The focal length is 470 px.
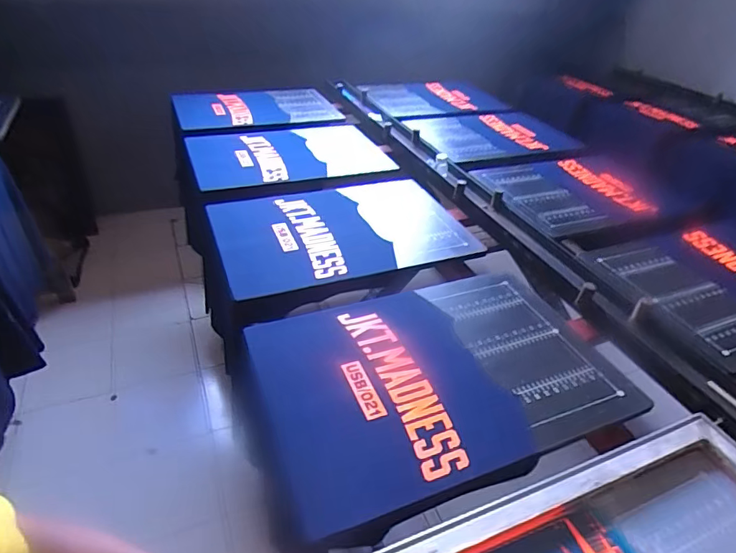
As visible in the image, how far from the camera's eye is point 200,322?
1.867m

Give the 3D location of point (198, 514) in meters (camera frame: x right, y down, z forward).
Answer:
(-0.513, 0.717, 1.412)

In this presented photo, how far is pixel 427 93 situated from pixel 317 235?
1.101 m

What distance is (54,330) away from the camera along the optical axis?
5.570ft

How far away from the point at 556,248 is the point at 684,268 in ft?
0.920

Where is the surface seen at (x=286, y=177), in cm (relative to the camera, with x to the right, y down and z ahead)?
(-22.5, -27.4, 129.5)

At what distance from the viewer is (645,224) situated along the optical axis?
1.227 meters

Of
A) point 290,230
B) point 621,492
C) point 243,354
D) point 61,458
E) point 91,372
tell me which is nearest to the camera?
point 621,492

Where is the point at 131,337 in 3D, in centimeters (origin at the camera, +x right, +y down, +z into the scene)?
(-88.9, 22.7, 175.0)

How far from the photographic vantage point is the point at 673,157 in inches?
69.25

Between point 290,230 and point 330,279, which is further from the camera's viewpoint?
point 290,230

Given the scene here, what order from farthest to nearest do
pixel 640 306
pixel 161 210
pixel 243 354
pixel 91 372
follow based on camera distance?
pixel 161 210
pixel 91 372
pixel 243 354
pixel 640 306

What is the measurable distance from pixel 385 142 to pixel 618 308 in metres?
0.878

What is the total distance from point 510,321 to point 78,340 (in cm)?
154.2

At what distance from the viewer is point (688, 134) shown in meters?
1.842

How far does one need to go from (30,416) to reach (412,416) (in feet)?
4.568

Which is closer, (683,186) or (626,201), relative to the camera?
(626,201)

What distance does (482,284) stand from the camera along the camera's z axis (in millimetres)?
977

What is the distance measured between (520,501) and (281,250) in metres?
0.674

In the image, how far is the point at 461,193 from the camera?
3.964 feet

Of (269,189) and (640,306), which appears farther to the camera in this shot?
(269,189)

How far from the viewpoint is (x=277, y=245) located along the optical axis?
3.428 ft

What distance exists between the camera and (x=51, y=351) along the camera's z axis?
1624mm
